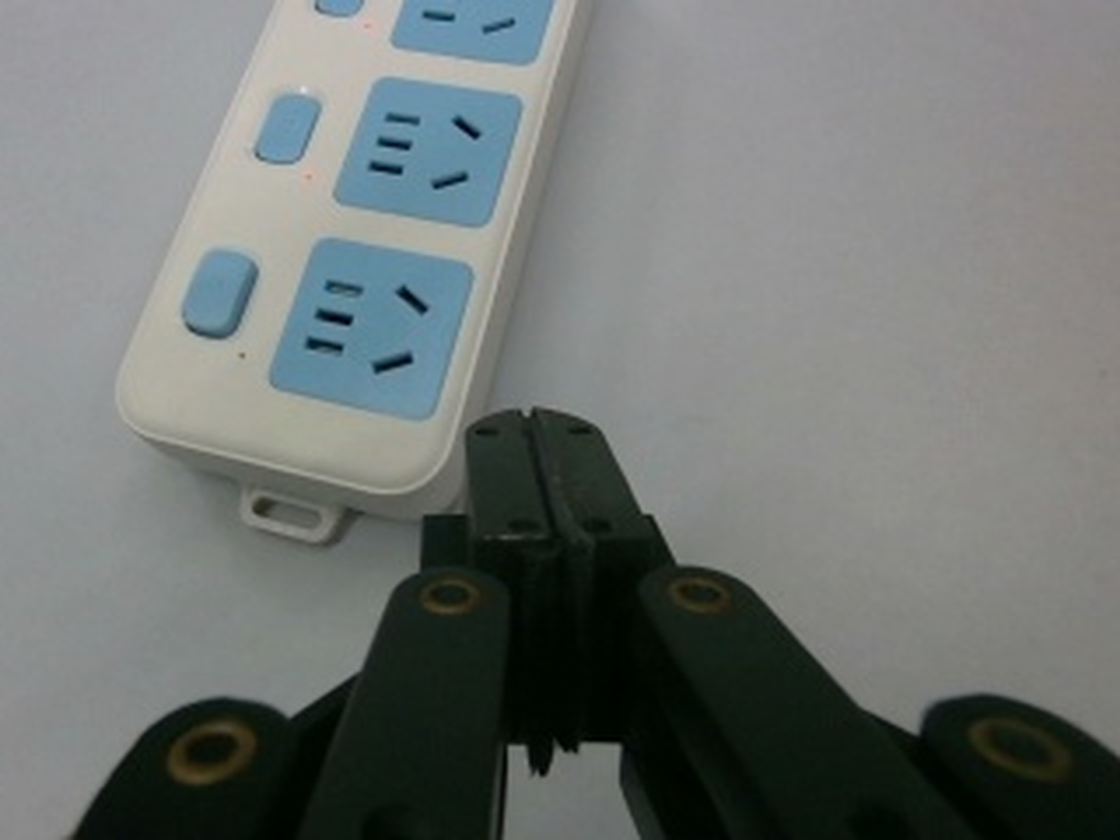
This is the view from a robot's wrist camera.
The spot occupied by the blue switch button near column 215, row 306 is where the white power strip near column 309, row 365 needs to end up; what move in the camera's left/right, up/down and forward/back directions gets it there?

left by 2.0 centimeters / up by 1.2 centimeters / forward by 0.5 centimeters

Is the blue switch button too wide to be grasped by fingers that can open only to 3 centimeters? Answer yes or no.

no

